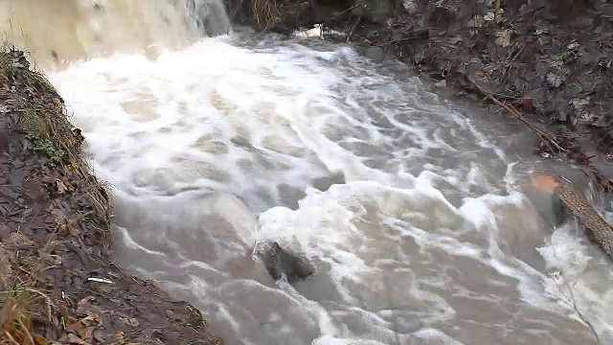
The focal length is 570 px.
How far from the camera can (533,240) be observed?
4.37 metres

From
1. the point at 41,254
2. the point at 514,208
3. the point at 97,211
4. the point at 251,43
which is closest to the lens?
the point at 41,254

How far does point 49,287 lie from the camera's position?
265 cm

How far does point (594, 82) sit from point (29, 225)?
5194 millimetres

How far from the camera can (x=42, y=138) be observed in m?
3.73

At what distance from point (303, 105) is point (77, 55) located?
2.72 meters

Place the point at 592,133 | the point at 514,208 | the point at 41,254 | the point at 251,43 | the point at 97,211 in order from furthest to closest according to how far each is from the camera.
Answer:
the point at 251,43, the point at 592,133, the point at 514,208, the point at 97,211, the point at 41,254

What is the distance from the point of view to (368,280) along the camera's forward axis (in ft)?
12.6

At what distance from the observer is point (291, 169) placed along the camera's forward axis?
5.08m

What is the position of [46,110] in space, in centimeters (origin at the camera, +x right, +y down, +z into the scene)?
(-188, -45, 412)

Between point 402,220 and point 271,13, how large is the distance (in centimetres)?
469

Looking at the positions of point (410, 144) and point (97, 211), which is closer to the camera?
point (97, 211)

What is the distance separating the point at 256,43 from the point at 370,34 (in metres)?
1.59

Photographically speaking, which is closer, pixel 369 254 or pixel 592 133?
pixel 369 254

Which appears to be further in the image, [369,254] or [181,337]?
[369,254]

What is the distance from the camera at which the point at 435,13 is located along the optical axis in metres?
7.14

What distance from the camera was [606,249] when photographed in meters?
4.17

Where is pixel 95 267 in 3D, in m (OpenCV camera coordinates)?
(-1.14, 0.51, 3.07)

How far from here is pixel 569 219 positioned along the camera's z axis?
4.43 metres

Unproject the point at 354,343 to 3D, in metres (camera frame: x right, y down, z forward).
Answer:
(0.29, 1.02, 3.38)

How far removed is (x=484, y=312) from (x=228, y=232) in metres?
1.82

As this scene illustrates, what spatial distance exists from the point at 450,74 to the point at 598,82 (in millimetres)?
1672

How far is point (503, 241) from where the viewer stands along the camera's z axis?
14.1ft
